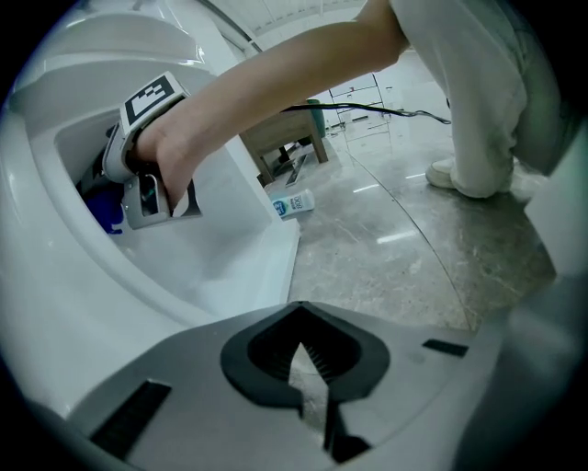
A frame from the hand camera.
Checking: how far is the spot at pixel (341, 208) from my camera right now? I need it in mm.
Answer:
That's 390 millimeters.
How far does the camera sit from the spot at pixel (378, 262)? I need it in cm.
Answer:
22.1 centimeters, roughly.
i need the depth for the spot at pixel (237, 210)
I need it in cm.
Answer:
The depth is 30.6 centimeters.
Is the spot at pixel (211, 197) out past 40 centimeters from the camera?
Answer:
No.
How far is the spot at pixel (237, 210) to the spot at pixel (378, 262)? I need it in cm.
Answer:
My estimate is 31.3 centimeters.
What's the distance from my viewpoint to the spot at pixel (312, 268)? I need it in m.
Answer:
About 0.275 meters from the camera.
